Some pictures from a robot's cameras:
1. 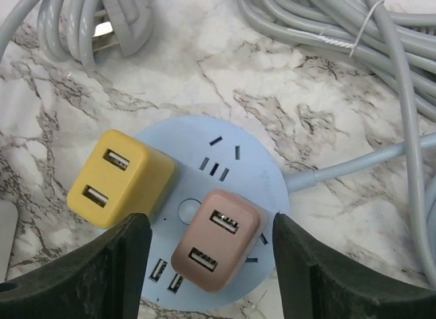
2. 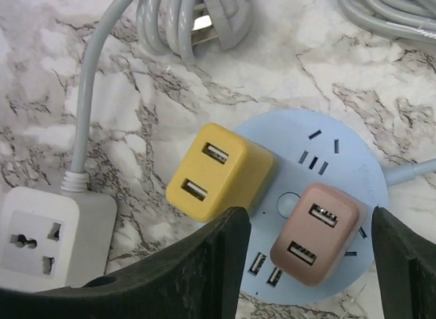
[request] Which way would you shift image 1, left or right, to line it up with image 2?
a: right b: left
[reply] a: right
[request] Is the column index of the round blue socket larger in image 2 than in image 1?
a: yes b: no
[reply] a: yes
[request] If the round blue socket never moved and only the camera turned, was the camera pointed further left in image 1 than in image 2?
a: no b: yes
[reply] a: no
